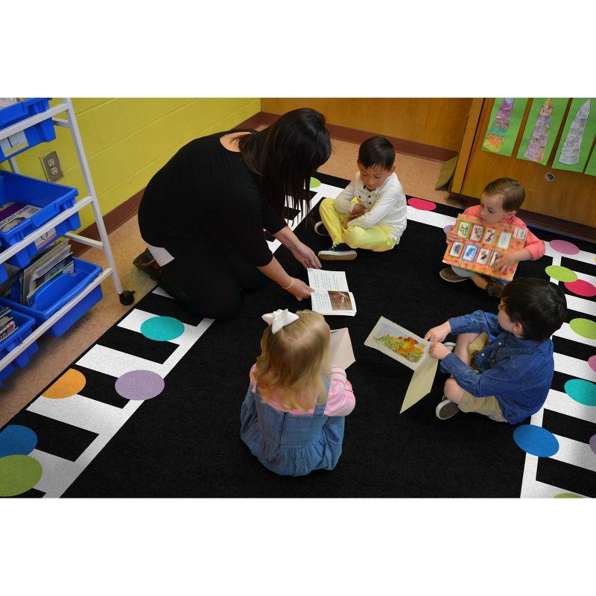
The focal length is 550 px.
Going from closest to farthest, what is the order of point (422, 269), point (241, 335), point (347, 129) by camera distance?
point (241, 335)
point (422, 269)
point (347, 129)

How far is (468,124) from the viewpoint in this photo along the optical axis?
3.11m

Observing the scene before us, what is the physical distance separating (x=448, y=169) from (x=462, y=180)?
0.92ft

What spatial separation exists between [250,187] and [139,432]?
1.02 m

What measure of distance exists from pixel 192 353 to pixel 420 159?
245cm

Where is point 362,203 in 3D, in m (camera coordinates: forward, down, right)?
(2.97, -0.52, 0.35)

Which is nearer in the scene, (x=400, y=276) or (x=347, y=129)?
(x=400, y=276)

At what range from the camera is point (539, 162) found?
3025mm

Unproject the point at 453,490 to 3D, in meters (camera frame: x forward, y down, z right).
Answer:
(1.91, 0.68, 0.55)

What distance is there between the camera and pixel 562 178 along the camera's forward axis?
304 cm

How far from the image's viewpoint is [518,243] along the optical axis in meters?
2.68

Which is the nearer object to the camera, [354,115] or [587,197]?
[587,197]

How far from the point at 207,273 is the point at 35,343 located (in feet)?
2.51

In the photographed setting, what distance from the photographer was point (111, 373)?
88.2 inches

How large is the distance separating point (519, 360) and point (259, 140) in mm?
1242

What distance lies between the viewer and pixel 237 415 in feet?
6.90

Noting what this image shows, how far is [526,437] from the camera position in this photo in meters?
2.09

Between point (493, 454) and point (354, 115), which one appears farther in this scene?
point (354, 115)

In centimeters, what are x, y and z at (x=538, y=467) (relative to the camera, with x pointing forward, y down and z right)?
(200, 62, 88)

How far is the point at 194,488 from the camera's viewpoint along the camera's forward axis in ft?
6.14

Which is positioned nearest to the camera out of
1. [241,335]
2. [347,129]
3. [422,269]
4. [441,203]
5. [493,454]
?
[493,454]

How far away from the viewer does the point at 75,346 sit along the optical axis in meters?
2.38

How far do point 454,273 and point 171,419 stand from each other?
1.61 m
